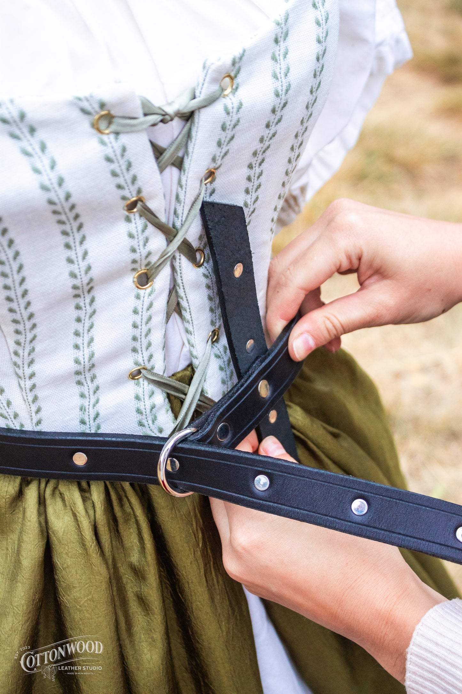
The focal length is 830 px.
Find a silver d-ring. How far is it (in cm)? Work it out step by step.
Pixel: (165, 460)
Opposite edges: (167, 493), (176, 431)
Span in pixels = √((176 − 167)² + (493 − 431)²) = 63 px
True span ≈ 3.7 cm
Distance from the camera = focal length × true span / span in pixels = 830 × 3.7 / 63 = 48.7 cm
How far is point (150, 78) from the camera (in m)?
0.469
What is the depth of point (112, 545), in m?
0.536
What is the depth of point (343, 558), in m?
0.539
